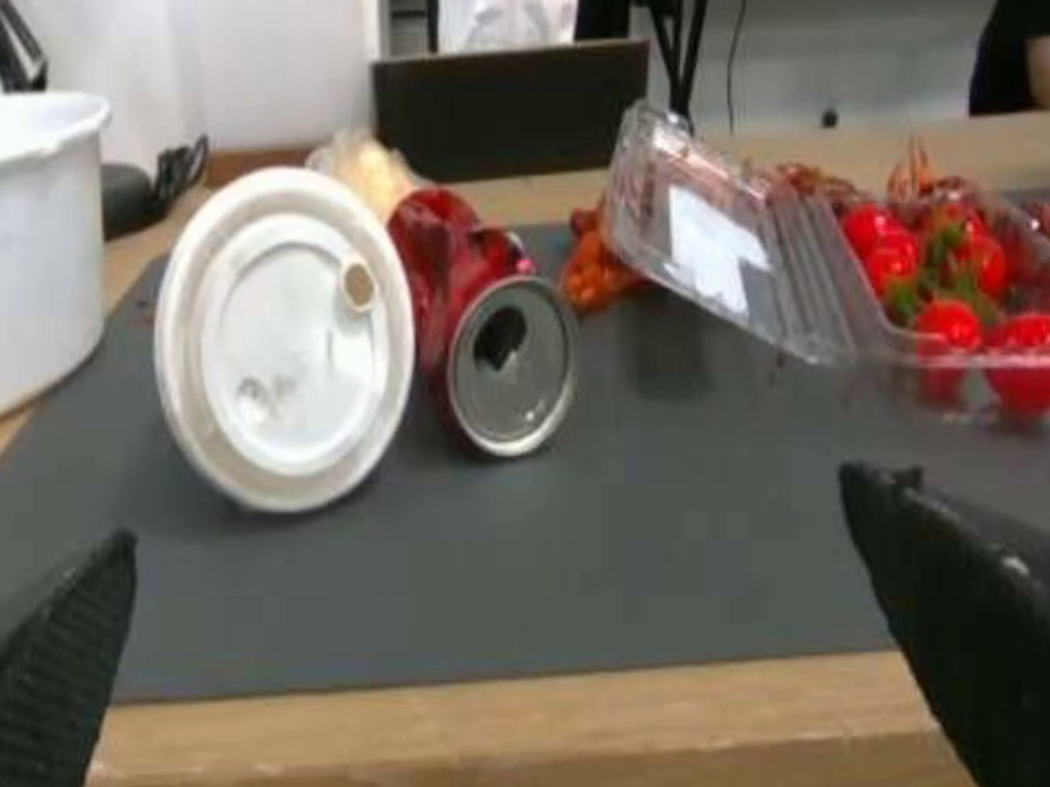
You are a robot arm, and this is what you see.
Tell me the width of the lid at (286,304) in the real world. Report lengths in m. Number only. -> 0.086
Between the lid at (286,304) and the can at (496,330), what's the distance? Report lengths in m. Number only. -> 0.082
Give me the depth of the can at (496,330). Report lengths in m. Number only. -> 0.319
